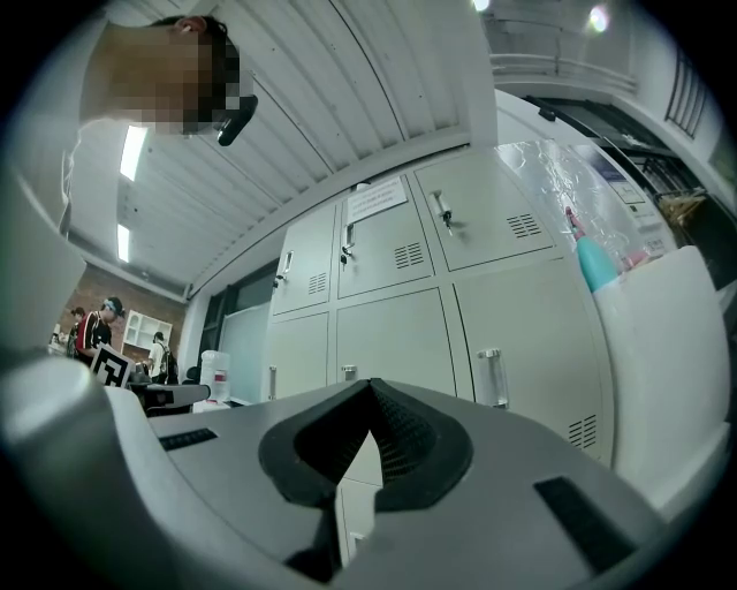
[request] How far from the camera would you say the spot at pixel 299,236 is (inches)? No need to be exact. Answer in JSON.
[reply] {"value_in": 27}
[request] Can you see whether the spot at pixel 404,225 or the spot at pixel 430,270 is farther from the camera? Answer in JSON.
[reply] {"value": "spot at pixel 404,225"}
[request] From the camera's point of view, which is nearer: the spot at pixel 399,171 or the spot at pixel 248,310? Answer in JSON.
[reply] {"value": "spot at pixel 399,171"}
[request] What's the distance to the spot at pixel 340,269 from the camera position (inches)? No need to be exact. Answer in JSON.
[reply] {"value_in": 20}
